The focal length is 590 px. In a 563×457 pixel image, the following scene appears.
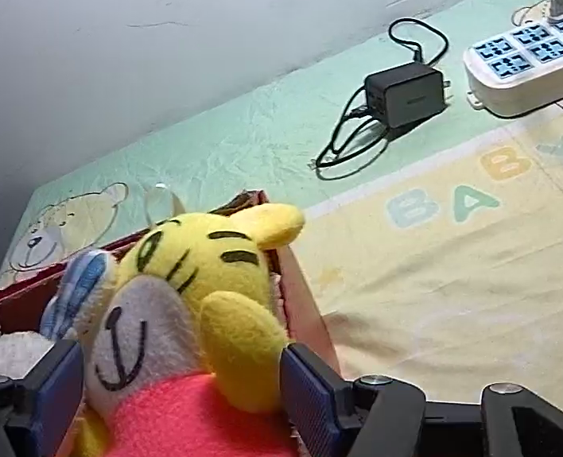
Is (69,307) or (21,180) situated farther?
(21,180)

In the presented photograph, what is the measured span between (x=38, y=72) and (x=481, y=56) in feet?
1.65

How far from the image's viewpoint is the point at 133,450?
20.7 cm

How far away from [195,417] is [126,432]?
0.03 metres

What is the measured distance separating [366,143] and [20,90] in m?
0.43

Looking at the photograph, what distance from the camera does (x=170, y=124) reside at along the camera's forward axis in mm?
723

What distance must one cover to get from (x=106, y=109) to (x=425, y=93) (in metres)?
0.40

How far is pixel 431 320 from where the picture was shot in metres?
0.36

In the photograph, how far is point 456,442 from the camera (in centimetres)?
9.0

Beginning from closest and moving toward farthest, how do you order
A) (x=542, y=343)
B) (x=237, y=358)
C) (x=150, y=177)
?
(x=237, y=358) → (x=542, y=343) → (x=150, y=177)

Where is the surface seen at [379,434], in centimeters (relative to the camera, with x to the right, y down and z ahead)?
(1.5, 3.0, 8.2)

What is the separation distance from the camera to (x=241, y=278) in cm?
22.7

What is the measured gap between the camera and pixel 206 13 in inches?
25.50

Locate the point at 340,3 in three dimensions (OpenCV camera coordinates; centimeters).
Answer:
(7.6, -26.2, 66.1)

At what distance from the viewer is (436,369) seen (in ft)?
1.08

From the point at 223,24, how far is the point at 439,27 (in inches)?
9.91

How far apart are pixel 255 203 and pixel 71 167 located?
20.72 inches

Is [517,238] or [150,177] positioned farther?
[150,177]

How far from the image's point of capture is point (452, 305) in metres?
0.36

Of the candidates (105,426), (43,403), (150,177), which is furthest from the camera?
(150,177)

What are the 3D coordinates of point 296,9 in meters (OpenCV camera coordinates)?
(0.022, -0.253, 0.660)

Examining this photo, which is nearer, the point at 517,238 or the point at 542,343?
the point at 542,343

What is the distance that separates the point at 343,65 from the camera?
0.66m
